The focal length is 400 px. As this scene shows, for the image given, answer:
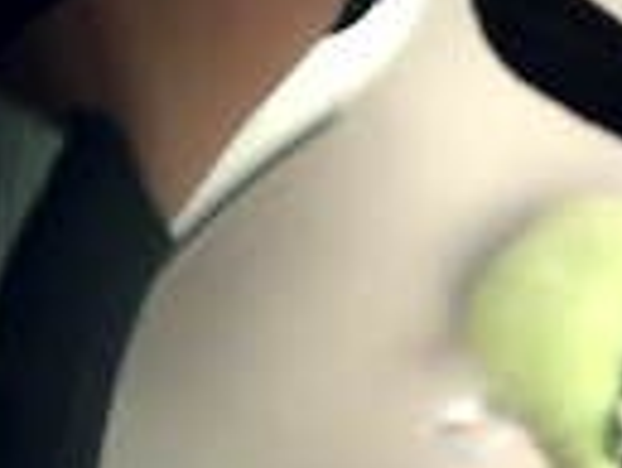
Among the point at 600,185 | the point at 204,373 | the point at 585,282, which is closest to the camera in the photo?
the point at 585,282

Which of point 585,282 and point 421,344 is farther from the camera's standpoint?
point 421,344

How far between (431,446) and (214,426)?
0.468 ft

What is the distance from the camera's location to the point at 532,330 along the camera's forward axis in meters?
0.134

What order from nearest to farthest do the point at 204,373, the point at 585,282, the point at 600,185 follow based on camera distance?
1. the point at 585,282
2. the point at 600,185
3. the point at 204,373

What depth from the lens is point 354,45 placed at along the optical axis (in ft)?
0.687

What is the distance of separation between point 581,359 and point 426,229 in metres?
0.114

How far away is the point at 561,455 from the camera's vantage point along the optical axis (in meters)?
0.100

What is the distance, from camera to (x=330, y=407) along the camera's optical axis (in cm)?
22.8

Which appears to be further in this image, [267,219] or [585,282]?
[267,219]

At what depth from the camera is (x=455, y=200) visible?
20.5 cm

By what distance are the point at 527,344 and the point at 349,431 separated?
0.447 ft

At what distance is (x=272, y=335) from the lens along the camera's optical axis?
0.773ft

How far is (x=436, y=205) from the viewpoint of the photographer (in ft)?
0.681

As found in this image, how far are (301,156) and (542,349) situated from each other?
0.529 ft

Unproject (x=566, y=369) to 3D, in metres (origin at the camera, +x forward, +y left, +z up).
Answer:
(0.111, -0.085, -0.049)

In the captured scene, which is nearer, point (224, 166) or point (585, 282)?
point (585, 282)

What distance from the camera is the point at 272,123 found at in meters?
0.212

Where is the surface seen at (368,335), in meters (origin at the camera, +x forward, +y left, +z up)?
(0.220, -0.030, -0.056)

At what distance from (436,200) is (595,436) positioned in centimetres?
14.6

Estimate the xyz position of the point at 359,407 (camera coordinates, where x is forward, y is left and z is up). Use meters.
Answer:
(0.224, -0.021, -0.100)

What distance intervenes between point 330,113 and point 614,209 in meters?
0.157

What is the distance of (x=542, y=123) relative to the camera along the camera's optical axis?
0.633ft
